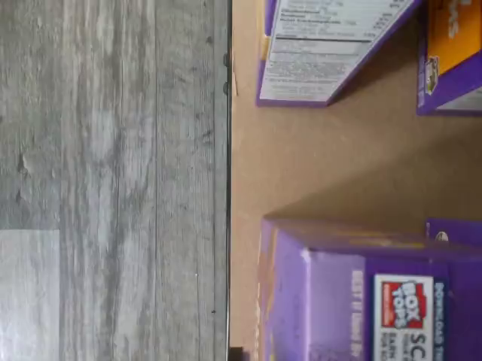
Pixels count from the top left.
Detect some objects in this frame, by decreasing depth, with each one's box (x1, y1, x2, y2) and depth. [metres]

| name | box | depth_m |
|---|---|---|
| purple cardboard box | [426, 218, 482, 246] | 0.257 |
| purple cardboard box | [417, 0, 482, 116] | 0.250 |
| purple cardboard box | [257, 0, 422, 107] | 0.185 |
| purple cardboard box | [254, 220, 482, 361] | 0.099 |

